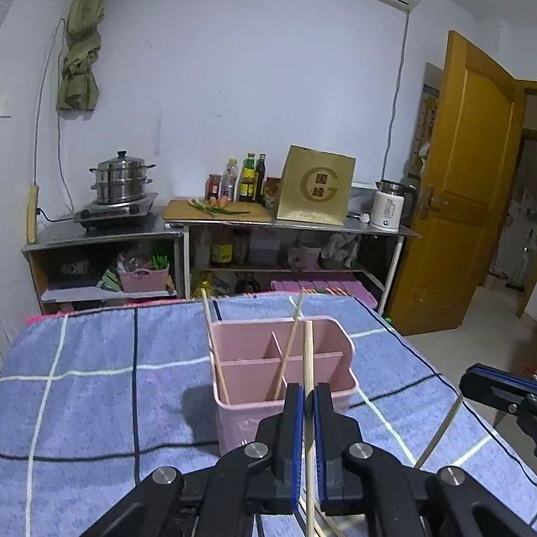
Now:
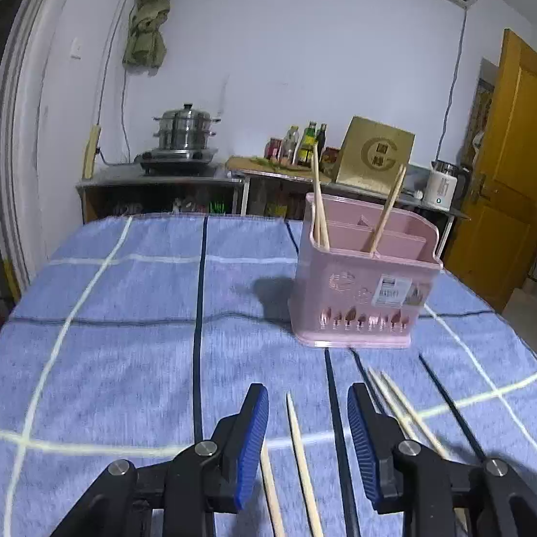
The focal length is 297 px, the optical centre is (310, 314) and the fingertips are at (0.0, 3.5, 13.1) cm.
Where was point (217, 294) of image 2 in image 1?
[149, 416]
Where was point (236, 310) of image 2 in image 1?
[167, 441]
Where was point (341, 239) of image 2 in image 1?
[247, 382]
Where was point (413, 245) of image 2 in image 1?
[327, 364]
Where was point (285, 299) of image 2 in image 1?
[213, 413]
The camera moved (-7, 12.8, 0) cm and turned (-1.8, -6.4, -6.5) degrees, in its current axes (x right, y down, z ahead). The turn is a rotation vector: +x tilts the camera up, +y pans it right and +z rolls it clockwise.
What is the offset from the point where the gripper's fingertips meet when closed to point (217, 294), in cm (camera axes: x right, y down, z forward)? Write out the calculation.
In image 1: (149, 416)
Lens distortion: too large to triangulate
Depth ≈ 36.2 cm
Right of the camera ≈ -11.7 cm
Down from the camera ≈ -2.6 cm
Offset = (right, down, depth) − fingertips = (-11.7, -2.6, 36.2) − (0.0, 3.5, 13.1) = (-11.7, -6.1, 23.1) cm
Is that point where the fingertips would close? no
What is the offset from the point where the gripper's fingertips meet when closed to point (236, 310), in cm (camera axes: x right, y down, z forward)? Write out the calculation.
In image 1: (167, 441)
Lens distortion: too large to triangulate
Depth ≈ 33.9 cm
Right of the camera ≈ -8.6 cm
Down from the camera ≈ -0.5 cm
Offset = (right, down, depth) − fingertips = (-8.6, -0.5, 33.9) − (0.0, 3.5, 13.1) = (-8.6, -4.0, 20.8) cm
Is that point where the fingertips would close? no
